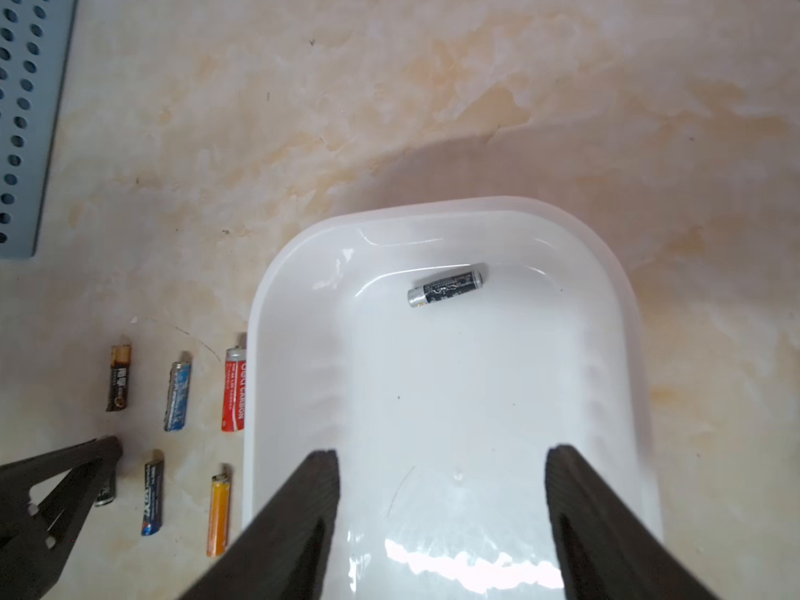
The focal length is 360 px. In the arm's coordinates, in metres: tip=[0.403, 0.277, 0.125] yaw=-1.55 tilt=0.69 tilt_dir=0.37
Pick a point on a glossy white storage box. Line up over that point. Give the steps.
Glossy white storage box: at (442, 391)
Going straight down, the gripper lands at: (493, 409)
Gap right in the image ≈ -0.028 m
Gap up in the image ≈ 0.008 m
Image right, in the arm's axes = (cos(yaw), sin(yaw)) = (cos(-1.55), sin(-1.55)) = (0.021, -1.000)
Image up, in the arm's axes = (-sin(yaw), cos(yaw)) = (1.000, 0.021)
Move = gap right × image right + gap up × image up = -0.028 × (0.021, -1.000) + 0.008 × (1.000, 0.021) = (0.007, 0.028) m
Goal = tip + move = (0.403, 0.277) + (0.007, 0.028) = (0.410, 0.305) m
Distance to move = √(0.007² + 0.028²) = 0.029 m
Already lined up (within 0.02 m)? 0.029 ≥ 0.02, so no
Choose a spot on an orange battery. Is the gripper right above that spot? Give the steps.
Orange battery: at (219, 481)
Going straight down, the gripper lands at: (493, 409)
Gap right in the image ≈ -0.175 m
Gap up in the image ≈ -0.050 m
Image right, in the arm's axes = (cos(yaw), sin(yaw)) = (cos(-1.55), sin(-1.55)) = (0.021, -1.000)
Image up, in the arm's axes = (-sin(yaw), cos(yaw)) = (1.000, 0.021)
Move = gap right × image right + gap up × image up = -0.175 × (0.021, -1.000) + (-0.050) × (1.000, 0.021) = (-0.054, 0.174) m
Goal = tip + move = (0.403, 0.277) + (-0.054, 0.174) = (0.349, 0.451) m
Distance to move = √((-0.054)² + 0.174²) = 0.182 m
Lined up (within 0.02 m)? 0.182 ≥ 0.02, so no
